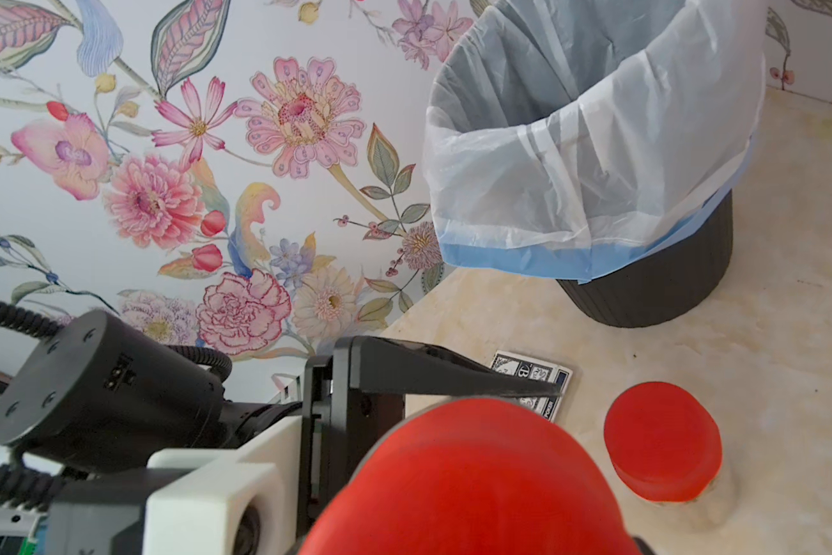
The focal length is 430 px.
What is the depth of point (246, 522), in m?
0.11
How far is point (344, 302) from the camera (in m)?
0.74
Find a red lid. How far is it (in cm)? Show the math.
Location: (661, 431)
Edge pixels: (623, 481), (700, 404)
Size in pixels = sqrt((700 - 623)^2 + (481 - 404)^2) = 109 px
Actual size ≈ 6.7 cm
Depth = focal length * actual size / size in pixels = 430 * 6.7 / 109 = 26.4 cm
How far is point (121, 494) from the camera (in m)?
0.10
